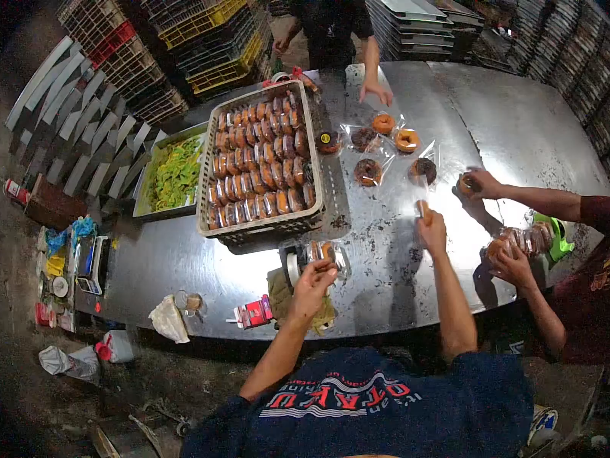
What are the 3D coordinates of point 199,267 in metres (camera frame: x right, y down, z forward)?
(-0.384, 0.137, 0.787)

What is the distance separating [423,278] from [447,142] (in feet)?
1.719

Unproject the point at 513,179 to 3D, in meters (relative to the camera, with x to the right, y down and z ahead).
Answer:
(0.771, -0.189, 0.597)

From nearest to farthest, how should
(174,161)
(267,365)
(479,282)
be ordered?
(267,365)
(479,282)
(174,161)

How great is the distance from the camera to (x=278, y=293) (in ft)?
2.270

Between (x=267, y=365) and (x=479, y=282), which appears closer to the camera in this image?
(x=267, y=365)

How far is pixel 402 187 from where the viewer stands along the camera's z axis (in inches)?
27.79

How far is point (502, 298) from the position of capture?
1.706 ft

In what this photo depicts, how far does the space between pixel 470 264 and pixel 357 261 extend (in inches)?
14.36

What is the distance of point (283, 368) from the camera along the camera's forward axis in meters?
0.398

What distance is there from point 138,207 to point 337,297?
38.16 inches

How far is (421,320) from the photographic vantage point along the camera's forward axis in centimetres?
58.3

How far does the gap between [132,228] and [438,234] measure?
1245mm

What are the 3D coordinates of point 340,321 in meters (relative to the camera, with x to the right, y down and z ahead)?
(0.101, 0.266, 0.633)

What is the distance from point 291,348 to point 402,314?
0.360m

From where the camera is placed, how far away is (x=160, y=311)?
2.460 feet

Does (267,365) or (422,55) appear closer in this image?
(267,365)

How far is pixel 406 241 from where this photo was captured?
2.176 feet

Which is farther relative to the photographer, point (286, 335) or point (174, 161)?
point (174, 161)

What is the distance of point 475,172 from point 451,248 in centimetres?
25.7

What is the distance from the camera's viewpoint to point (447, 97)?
0.782 meters

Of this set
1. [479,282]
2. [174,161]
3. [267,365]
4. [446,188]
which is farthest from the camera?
[174,161]

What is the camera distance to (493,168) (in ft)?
2.090
